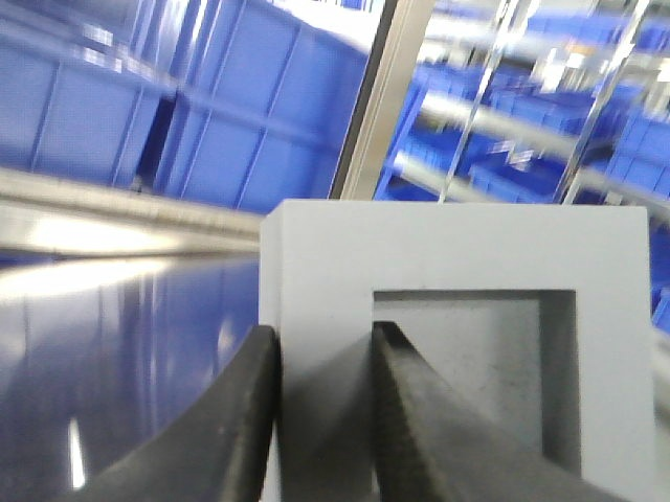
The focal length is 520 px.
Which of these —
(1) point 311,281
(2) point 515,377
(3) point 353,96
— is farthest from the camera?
(3) point 353,96

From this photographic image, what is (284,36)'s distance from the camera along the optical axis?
76.2 centimetres

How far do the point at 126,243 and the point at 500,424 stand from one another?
0.620m

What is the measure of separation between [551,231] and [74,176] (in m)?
0.684

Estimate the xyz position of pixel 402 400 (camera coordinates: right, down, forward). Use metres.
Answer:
(0.014, 0.031, 0.094)

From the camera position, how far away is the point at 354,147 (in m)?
0.814

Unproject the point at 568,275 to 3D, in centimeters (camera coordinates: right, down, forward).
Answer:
(5.6, 1.0, 12.0)

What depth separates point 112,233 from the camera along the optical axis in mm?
654

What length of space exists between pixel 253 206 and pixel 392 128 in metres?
0.260

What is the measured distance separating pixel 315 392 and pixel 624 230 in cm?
8.2

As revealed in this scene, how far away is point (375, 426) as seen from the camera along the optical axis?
0.364 ft

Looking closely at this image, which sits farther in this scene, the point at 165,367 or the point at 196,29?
the point at 196,29

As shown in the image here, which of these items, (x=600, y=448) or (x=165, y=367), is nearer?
(x=600, y=448)

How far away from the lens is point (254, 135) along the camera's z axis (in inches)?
31.52

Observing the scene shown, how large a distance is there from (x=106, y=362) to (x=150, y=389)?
53 millimetres

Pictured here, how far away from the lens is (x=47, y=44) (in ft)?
1.910

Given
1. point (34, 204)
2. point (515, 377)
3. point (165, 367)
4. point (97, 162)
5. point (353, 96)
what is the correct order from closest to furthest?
point (515, 377) < point (165, 367) < point (34, 204) < point (97, 162) < point (353, 96)

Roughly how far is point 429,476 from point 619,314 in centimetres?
7.2

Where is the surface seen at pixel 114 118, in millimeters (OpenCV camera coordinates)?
(-274, -147, 680)

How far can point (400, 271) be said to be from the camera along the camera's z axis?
0.360 ft

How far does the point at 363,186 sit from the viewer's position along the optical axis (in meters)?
0.851

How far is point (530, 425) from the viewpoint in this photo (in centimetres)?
12.8

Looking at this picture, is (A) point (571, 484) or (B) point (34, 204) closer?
(A) point (571, 484)
